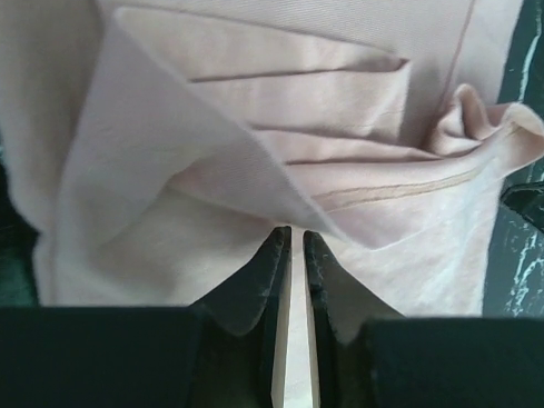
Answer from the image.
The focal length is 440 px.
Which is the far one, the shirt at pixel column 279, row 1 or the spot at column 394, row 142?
the spot at column 394, row 142
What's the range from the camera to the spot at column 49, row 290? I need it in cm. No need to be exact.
13 centimeters
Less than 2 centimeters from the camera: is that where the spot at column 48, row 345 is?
no
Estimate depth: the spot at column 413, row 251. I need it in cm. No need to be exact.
21 centimeters
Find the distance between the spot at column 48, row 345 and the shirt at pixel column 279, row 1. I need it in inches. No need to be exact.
5 inches
